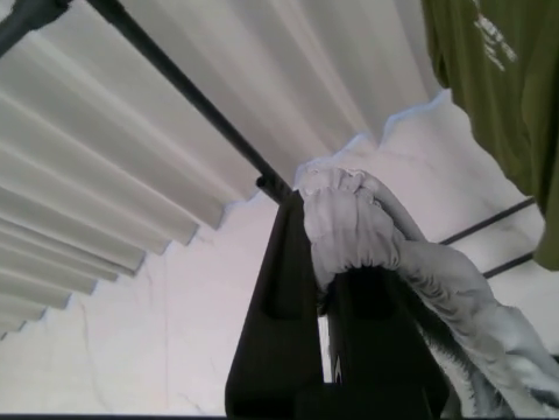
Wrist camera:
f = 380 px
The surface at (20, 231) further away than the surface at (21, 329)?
no

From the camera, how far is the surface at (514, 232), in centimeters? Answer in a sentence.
The distance between the camera and the surface at (514, 232) comes out to 109cm.

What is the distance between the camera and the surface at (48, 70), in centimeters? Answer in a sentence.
From the viewpoint of this photo, the surface at (48, 70) is 105cm away.

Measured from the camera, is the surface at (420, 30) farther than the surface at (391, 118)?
no

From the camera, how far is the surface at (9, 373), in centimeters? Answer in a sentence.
In camera coordinates, the surface at (9, 373) has a depth of 202cm.

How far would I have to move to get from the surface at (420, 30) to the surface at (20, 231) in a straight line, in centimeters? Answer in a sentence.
As the crow flies, the surface at (420, 30) to the surface at (20, 231) is 162cm.

